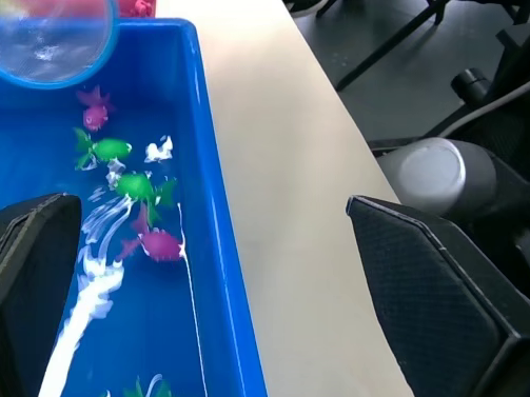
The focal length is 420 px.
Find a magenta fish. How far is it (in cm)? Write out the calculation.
Position in the image: (97, 103)
Edges: (93, 89), (101, 126)
Span in pixels = sqrt((101 - 93)^2 + (126 - 89)^2) = 38 px
Physical span ≈ 2.4 cm
Depth = focal length * physical span / span in pixels = 420 * 2.4 / 38 = 26.5 cm
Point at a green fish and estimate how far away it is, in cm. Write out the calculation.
Position in the image: (106, 149)
Edges: (77, 149), (131, 146)
Span in pixels = sqrt((131 - 77)^2 + (149 - 146)^2) = 54 px
Physical span ≈ 3.4 cm
Depth = focal length * physical span / span in pixels = 420 * 3.4 / 54 = 26.4 cm
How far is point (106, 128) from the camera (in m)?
0.274
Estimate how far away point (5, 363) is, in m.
0.061
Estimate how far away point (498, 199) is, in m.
0.395
